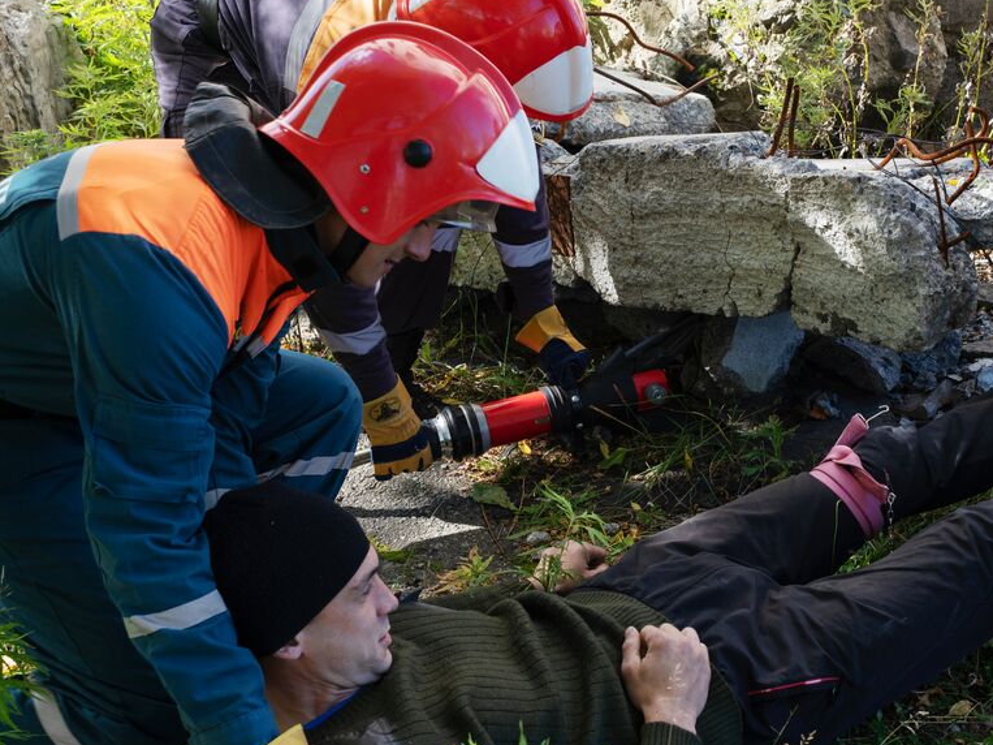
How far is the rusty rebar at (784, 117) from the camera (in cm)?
389.5
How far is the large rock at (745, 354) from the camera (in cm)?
394.9
